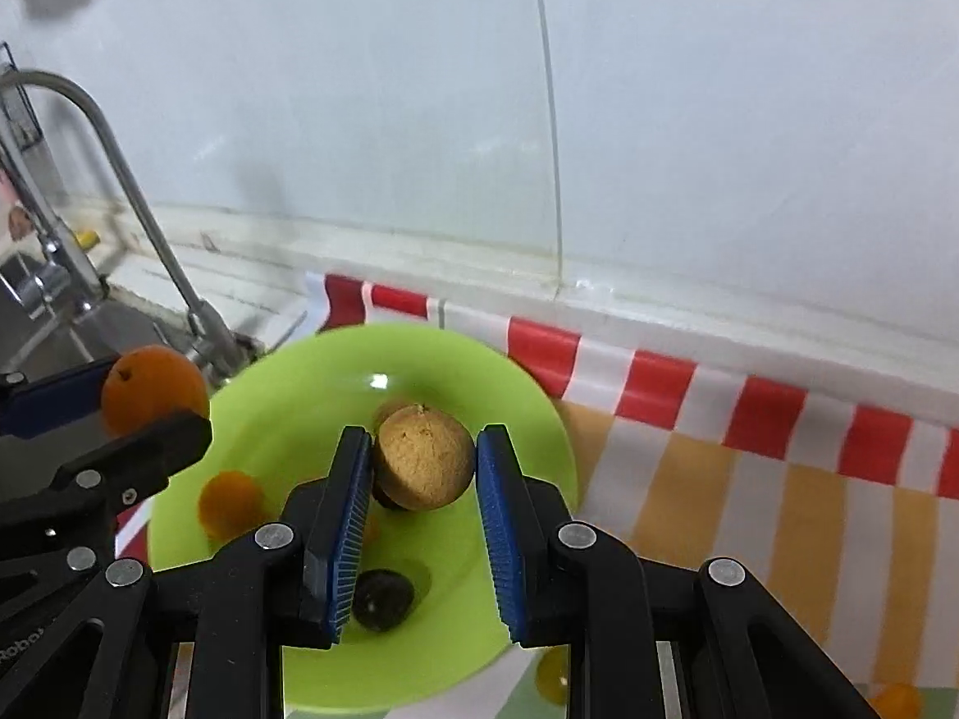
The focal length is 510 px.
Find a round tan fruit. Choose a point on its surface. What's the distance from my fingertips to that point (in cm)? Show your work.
Where the fingertips would meet: at (428, 443), depth ≈ 12.9 cm
Round tan fruit: at (422, 467), depth ≈ 10.5 cm
Forward = object depth − fingertip depth = 10.5 − 12.9 = -2.4 cm
Right of the fingertips ≈ -0.1 cm
Down from the fingertips ≈ -0.2 cm
Total distance = √(forward² + right² + down²) = √((-2.4)² + (-0.1)² + (-0.2)²) = 2.4 cm
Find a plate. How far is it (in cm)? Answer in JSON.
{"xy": [285, 430], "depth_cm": 27.9}
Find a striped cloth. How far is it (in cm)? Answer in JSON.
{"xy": [827, 528], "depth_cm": 16.8}
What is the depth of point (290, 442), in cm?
27.2
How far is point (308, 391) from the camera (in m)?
0.292
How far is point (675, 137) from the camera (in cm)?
19.0
